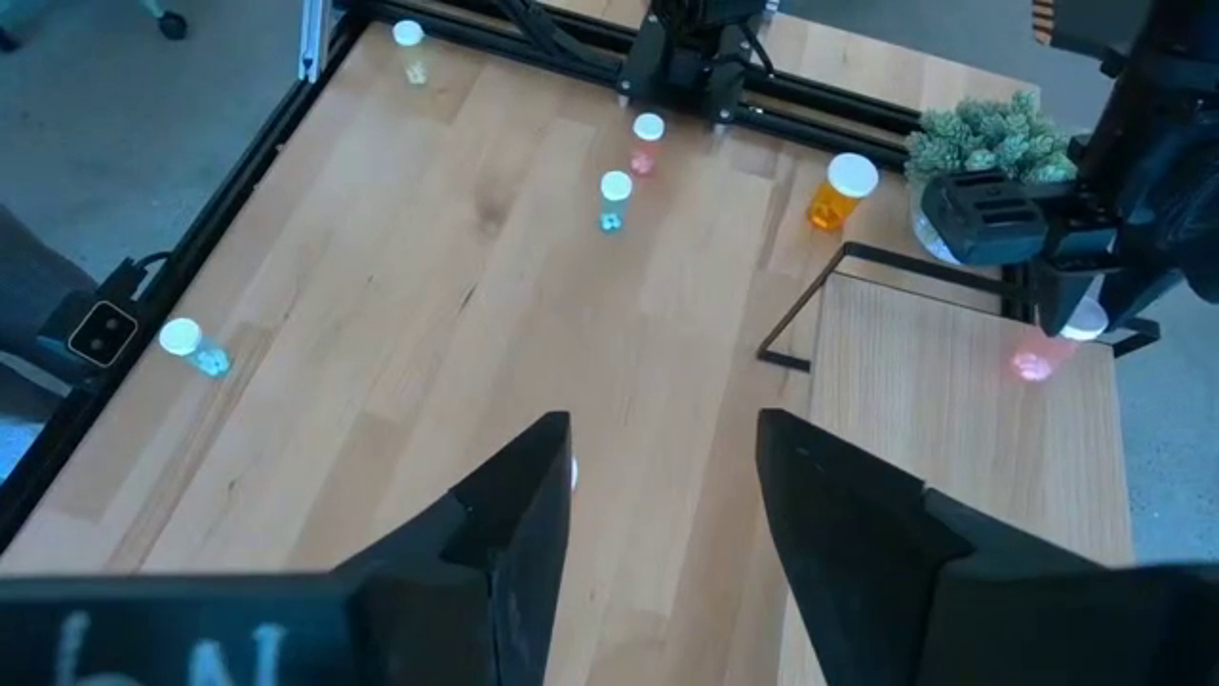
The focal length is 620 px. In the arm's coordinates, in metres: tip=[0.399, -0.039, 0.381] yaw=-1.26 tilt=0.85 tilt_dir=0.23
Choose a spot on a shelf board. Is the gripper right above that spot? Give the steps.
Shelf board: at (945, 382)
Where the gripper would land: (571, 613)
Offset right in the picture ≈ 0.225 m
Offset up in the picture ≈ 0.124 m
Picture right, in the arm's axes = (cos(yaw), sin(yaw)) = (cos(-1.26), sin(-1.26)) = (0.306, -0.952)
Picture up, in the arm's axes = (-sin(yaw), cos(yaw)) = (0.952, 0.306)
Move = offset right × picture right + offset up × picture up = 0.225 × (0.306, -0.952) + 0.124 × (0.952, 0.306) = (0.187, -0.176) m
New position = tip + move = (0.399, -0.039) + (0.187, -0.176) = (0.586, -0.215) m
Length of the move = √(0.187² + (-0.176)²) = 0.257 m
Lined up (within 0.02 m)? 0.257 ≥ 0.02, so no
